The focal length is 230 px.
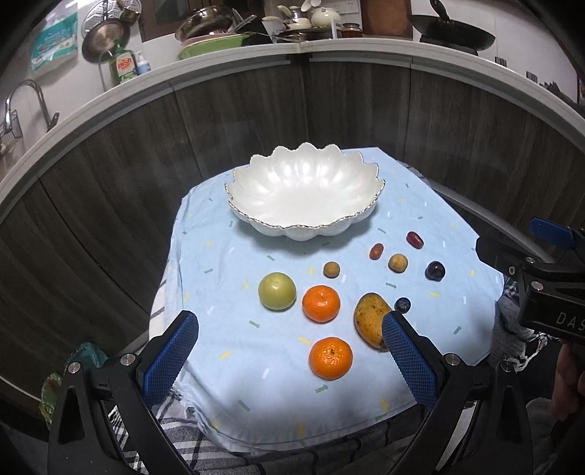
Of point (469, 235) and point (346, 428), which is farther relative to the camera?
point (469, 235)

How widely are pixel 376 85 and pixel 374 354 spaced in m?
0.64

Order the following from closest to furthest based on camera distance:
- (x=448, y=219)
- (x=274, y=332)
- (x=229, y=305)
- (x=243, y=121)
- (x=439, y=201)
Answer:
(x=274, y=332) → (x=229, y=305) → (x=448, y=219) → (x=439, y=201) → (x=243, y=121)

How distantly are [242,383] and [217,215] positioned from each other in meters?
0.33

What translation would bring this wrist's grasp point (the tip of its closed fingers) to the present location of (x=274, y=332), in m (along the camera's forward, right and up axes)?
(0.134, -0.019, -0.070)

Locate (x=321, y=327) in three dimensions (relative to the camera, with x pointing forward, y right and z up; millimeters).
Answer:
(262, 39, -98)

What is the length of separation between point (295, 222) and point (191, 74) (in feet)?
1.53

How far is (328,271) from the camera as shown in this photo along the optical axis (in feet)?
1.00

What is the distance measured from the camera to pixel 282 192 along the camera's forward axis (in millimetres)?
462

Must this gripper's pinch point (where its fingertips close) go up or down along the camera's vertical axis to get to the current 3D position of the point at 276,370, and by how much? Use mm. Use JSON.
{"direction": "down", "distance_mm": 105}

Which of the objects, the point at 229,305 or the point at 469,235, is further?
the point at 469,235

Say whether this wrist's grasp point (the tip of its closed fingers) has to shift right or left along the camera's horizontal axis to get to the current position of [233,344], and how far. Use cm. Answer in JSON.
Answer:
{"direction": "left", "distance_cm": 7.0}

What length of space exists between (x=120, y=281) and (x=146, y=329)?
0.808ft

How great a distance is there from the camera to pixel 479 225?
47.1 cm

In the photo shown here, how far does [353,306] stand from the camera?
0.28 m

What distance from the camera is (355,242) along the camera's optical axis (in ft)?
1.16

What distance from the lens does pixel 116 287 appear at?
52.6 centimetres

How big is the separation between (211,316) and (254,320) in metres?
0.06

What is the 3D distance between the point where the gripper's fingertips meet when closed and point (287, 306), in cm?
15.3

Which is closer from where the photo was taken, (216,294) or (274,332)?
(274,332)

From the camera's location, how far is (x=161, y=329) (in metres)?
0.28

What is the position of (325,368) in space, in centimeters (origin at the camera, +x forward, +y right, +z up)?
(19.9, 3.5, -12.0)

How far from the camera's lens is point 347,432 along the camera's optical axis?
0.569ft

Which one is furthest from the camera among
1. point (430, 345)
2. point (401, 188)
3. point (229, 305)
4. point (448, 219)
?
point (401, 188)

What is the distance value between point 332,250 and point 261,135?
19.78 inches

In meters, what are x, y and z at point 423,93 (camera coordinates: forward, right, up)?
(0.387, 0.335, 0.387)

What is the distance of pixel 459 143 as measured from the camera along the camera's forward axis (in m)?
0.40
